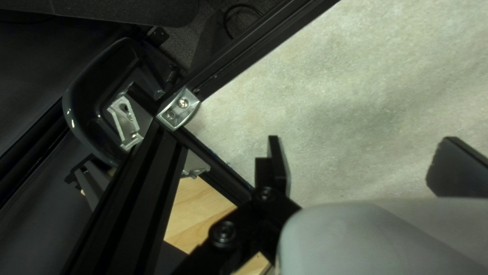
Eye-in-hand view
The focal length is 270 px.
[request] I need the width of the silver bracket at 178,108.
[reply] 2.3 centimeters.
